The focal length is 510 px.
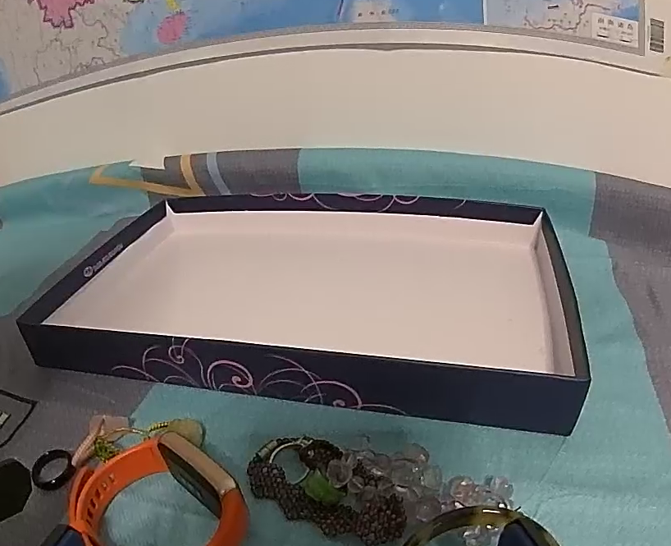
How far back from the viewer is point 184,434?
194mm

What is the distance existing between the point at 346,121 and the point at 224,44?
0.439ft

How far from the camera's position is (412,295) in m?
0.293

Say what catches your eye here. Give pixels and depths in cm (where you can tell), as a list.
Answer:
- black ring [54, 470]
- orange watch [163, 519]: 16.6 cm
- empty dark blue box [89, 346]: 23.5 cm

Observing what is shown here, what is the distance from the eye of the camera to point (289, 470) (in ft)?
0.606

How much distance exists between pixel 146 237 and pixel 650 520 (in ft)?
1.225

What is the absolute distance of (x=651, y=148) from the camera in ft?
1.178

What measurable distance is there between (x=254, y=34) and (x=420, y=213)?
22.4 centimetres

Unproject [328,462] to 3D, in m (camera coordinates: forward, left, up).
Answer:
(0.178, 0.002, -0.070)

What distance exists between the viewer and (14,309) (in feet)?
1.067

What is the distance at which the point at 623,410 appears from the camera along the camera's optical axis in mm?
202

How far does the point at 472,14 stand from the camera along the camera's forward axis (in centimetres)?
36.2

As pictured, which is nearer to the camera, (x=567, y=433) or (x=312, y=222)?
(x=567, y=433)

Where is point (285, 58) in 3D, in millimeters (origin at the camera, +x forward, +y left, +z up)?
(422, 39, 194)

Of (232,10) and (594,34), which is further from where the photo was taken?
(232,10)

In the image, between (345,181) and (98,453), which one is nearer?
(98,453)

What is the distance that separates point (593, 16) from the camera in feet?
1.086

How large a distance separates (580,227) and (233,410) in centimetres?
32.3
